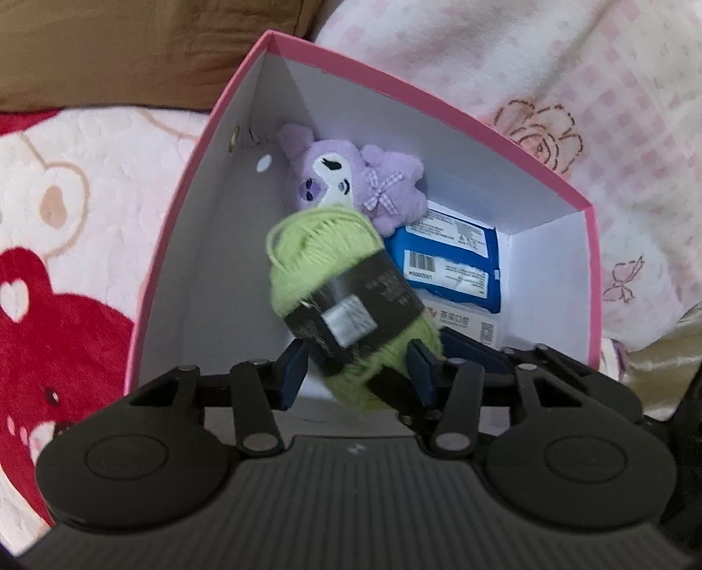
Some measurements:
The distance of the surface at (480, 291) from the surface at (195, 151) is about 23.3 centimeters.
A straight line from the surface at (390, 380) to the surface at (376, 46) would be 20.9 centimeters long.
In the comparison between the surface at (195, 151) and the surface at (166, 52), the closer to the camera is the surface at (195, 151).
